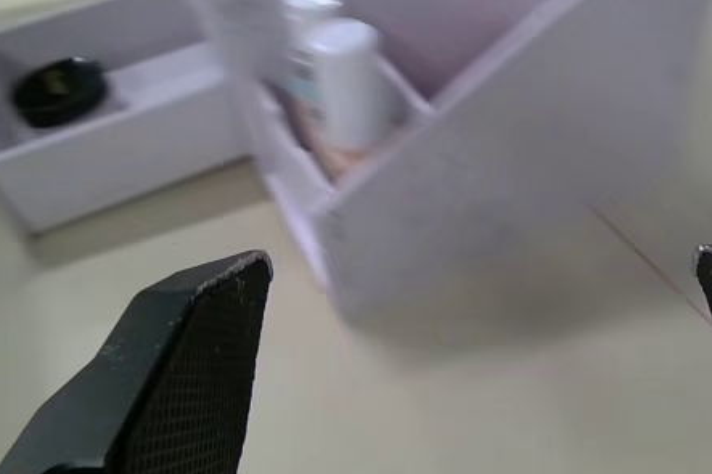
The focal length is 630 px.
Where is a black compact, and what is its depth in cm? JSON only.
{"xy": [66, 89], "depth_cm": 37.0}
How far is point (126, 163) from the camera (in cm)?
32.6
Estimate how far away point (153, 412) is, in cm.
6.1
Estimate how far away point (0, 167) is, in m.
0.297
